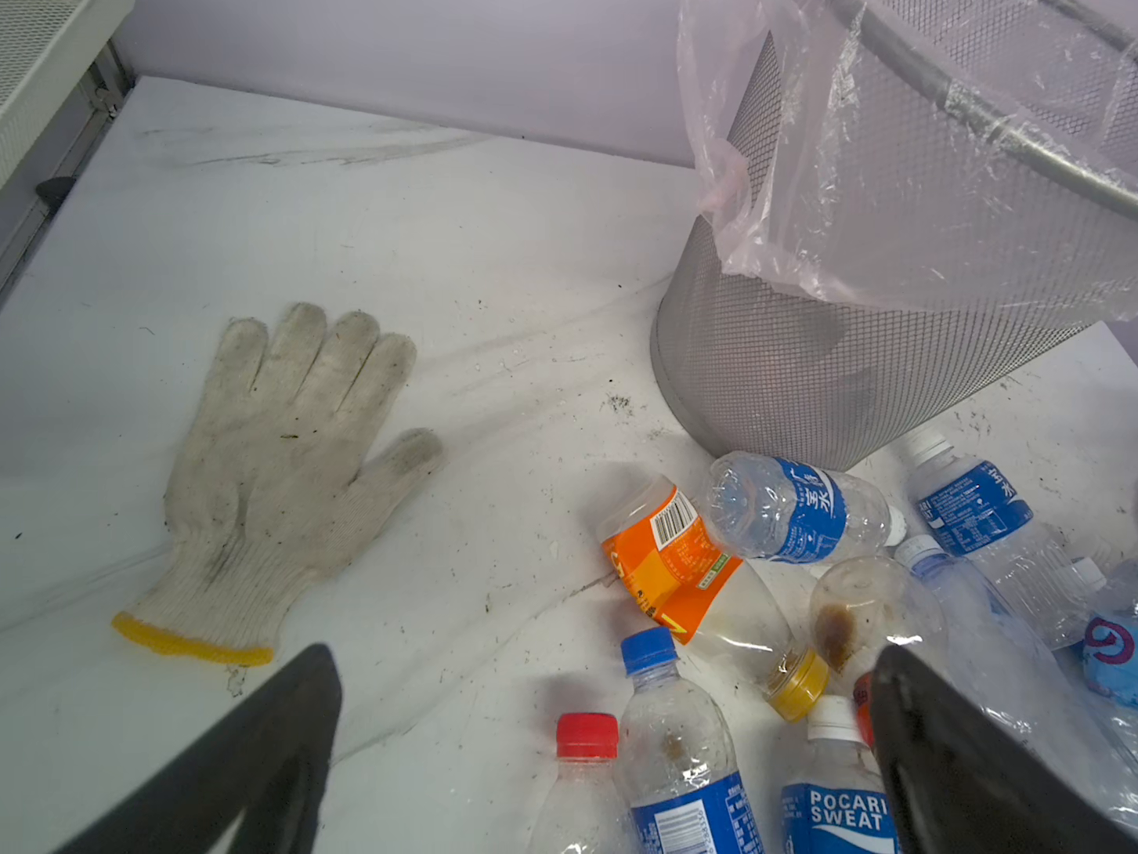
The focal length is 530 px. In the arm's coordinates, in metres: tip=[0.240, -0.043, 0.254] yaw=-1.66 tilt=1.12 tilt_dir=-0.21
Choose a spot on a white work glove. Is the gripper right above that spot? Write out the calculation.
White work glove: pixel (276, 512)
Going straight down, the gripper lands at: (491, 759)
Offset right in the picture: about -0.138 m
Offset up in the picture: about 0.111 m
Picture right, in the arm's axes = (cos(yaw), sin(yaw)) = (cos(-1.66), sin(-1.66)) = (-0.089, -0.996)
Picture up, in the arm's axes = (-sin(yaw), cos(yaw)) = (0.996, -0.089)
Move = offset right * picture right + offset up * picture up = -0.138 * (-0.089, -0.996) + 0.111 * (0.996, -0.089) = (0.123, 0.128) m
Target = tip + move = (0.240, -0.043) + (0.123, 0.128) = (0.363, 0.085) m
Length of the move = sqrt(0.123^2 + 0.128^2) = 0.178 m
Lined up (within 0.02 m)? 0.178 >= 0.02, so no
